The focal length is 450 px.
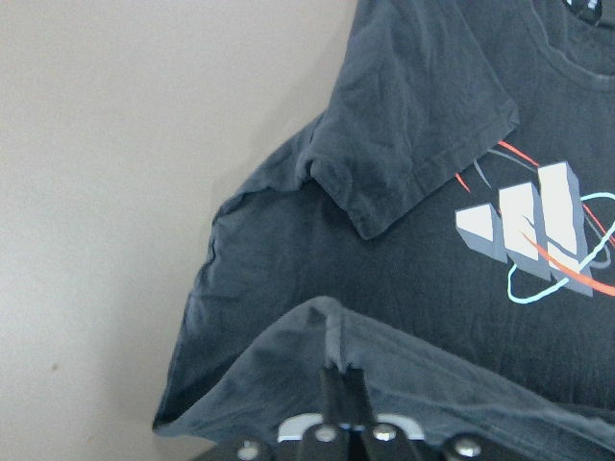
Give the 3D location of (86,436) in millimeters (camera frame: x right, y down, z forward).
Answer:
(-123, 113, 247)

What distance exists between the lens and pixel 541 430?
21.4 centimetres

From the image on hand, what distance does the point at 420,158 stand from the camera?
0.32 metres

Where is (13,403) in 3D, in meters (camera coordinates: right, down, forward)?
(-0.158, 0.092, 0.239)

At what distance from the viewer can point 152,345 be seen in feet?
0.88

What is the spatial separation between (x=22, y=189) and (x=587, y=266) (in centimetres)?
38.5

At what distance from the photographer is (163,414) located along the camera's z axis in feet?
0.82

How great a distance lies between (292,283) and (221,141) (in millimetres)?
108

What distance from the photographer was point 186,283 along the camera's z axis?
280 millimetres

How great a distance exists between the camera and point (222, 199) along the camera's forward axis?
29.6 cm

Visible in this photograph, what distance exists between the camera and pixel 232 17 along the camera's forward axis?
0.32m

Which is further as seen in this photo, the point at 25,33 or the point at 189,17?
the point at 189,17

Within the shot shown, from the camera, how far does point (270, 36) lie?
332 millimetres

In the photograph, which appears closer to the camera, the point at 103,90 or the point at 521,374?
the point at 103,90

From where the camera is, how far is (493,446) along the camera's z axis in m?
0.10

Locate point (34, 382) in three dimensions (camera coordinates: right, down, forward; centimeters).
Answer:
(-15.0, 8.2, 24.4)

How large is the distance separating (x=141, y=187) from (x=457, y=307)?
0.739ft

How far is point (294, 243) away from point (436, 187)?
112 mm

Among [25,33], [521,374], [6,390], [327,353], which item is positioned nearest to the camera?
[327,353]

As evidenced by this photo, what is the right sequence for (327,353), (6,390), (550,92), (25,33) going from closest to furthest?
(327,353)
(6,390)
(25,33)
(550,92)

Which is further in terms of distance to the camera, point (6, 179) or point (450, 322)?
point (450, 322)

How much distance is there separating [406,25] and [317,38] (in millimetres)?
68

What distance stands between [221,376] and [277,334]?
0.10m
